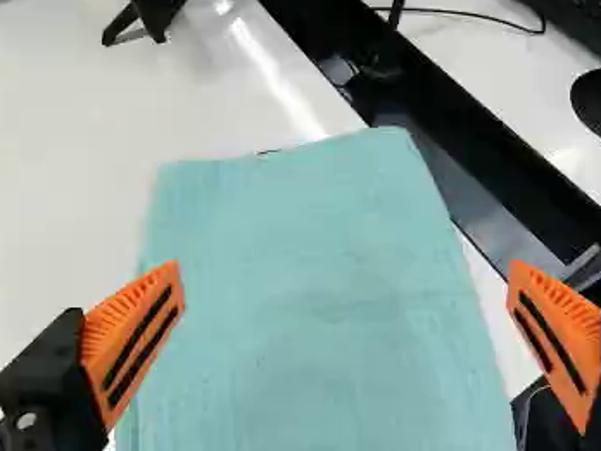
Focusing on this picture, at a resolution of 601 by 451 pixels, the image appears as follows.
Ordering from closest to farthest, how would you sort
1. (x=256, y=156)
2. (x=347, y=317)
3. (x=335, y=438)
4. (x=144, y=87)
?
1. (x=335, y=438)
2. (x=347, y=317)
3. (x=256, y=156)
4. (x=144, y=87)

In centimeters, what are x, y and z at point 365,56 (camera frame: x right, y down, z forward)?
(6.4, -16.7, 38.9)

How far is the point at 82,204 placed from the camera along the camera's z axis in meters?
0.318

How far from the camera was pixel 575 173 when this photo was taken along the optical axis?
287 mm

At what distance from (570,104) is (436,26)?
0.141 meters

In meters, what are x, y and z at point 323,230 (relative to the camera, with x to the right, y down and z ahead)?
(0.016, 0.003, 0.273)

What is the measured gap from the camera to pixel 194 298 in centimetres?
26.6

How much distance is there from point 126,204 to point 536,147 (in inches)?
12.24

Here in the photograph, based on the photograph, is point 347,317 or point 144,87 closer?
point 347,317

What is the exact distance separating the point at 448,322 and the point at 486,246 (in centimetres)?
8.8

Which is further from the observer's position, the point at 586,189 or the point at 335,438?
the point at 586,189

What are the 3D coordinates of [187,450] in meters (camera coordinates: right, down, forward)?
(-0.056, 0.112, 0.228)

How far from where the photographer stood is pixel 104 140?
1.127 feet

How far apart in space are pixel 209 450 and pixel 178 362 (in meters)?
0.048

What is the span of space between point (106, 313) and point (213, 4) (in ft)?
1.223

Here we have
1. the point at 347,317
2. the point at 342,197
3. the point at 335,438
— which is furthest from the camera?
the point at 342,197

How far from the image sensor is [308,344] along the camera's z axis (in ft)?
0.803

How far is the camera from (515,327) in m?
0.250

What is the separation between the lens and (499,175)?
32.1cm

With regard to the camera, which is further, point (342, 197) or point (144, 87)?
point (144, 87)

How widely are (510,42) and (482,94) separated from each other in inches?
2.96

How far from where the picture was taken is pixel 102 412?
0.136 m

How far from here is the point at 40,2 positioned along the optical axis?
43.6 centimetres
